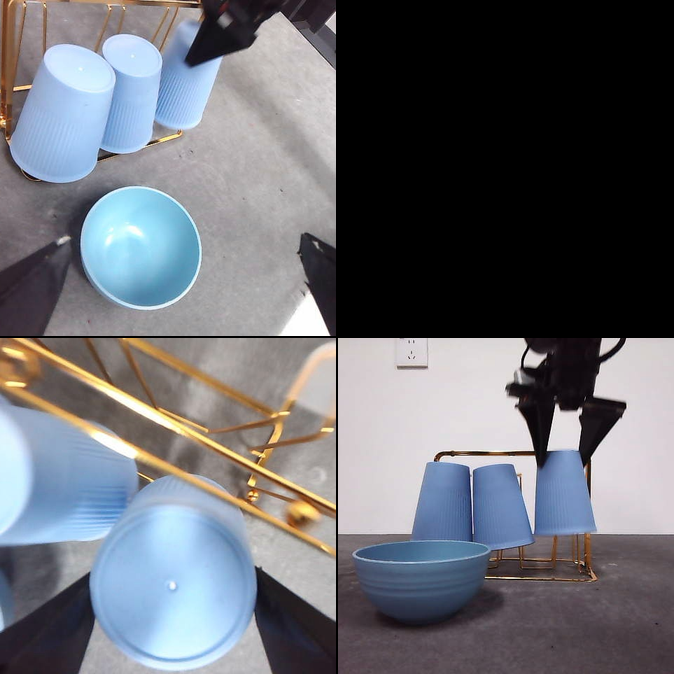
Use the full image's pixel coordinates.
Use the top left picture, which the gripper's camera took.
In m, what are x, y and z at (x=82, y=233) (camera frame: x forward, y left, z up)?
(0.290, 0.077, -0.059)

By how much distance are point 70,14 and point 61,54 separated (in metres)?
0.33

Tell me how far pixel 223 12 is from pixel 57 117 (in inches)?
6.69

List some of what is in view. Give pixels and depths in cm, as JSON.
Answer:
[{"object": "bowl", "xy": [140, 246], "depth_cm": 35.2}]

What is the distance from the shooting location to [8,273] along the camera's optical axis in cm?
9.6

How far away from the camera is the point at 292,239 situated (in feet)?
1.51

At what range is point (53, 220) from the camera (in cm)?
34.2

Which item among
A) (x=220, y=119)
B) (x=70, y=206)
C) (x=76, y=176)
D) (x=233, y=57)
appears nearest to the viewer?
(x=76, y=176)

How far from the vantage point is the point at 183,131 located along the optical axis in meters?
0.49

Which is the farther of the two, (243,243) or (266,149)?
(266,149)

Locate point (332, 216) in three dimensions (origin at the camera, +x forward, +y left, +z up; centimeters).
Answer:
(52.7, -27.9, -8.1)

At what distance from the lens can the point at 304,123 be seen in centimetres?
65.0

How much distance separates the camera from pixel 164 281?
326mm

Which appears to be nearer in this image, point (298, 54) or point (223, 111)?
point (223, 111)

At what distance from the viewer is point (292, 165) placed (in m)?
0.56

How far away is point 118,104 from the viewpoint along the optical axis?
1.040 ft

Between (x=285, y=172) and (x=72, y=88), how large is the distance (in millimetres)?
407

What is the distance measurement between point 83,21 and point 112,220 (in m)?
0.36
